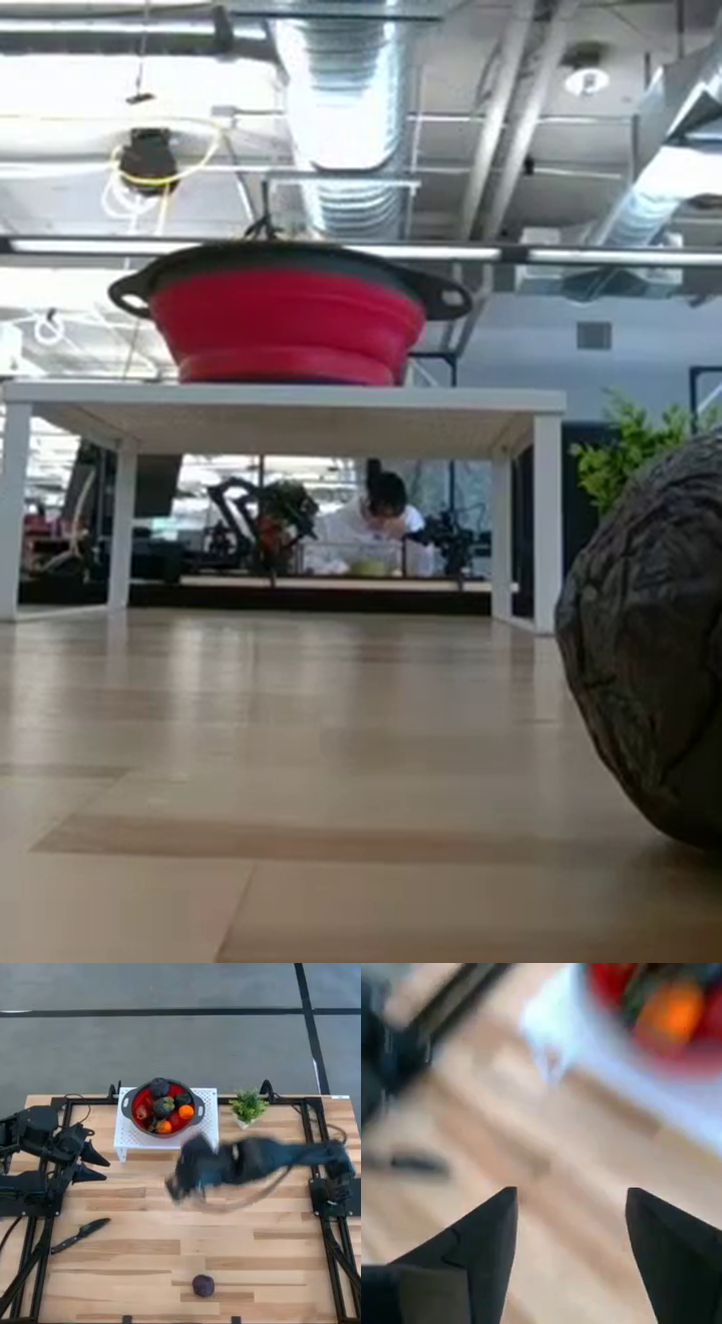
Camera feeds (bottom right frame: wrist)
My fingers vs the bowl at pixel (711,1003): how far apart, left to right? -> right: 11.3 centimeters
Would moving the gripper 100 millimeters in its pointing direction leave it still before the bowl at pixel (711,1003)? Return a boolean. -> true
